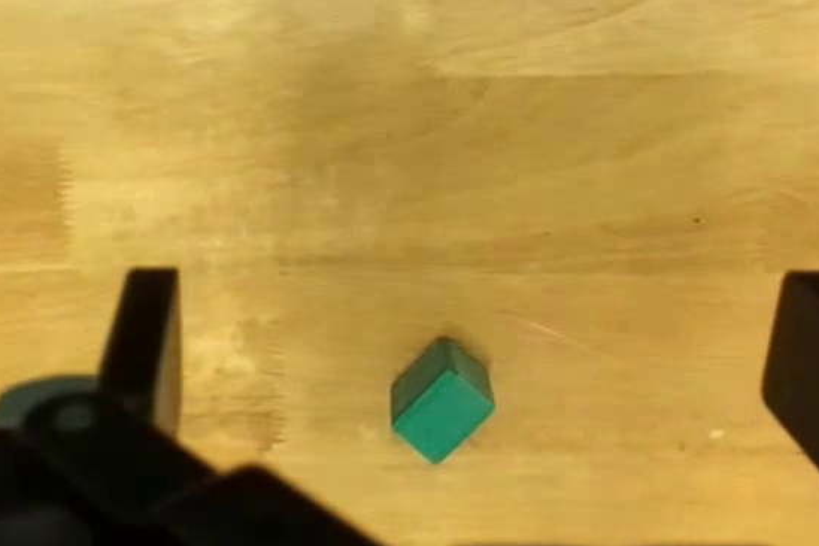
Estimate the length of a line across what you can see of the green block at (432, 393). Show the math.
True size: about 3.6 cm
Endpoints: (407, 367), (472, 433)
Size in pixels = sqrt((472 - 407)^2 + (433 - 367)^2) = 93 px
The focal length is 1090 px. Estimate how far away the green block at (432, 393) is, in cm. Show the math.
Distance = focal length * true size / size in pixels = 1090 * 3.6 / 93 = 42.2 cm
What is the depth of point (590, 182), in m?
0.415
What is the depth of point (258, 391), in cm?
44.6
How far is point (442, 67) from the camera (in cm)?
40.9
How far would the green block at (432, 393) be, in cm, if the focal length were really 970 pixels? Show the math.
Distance = focal length * true size / size in pixels = 970 * 3.6 / 93 = 37.5 cm
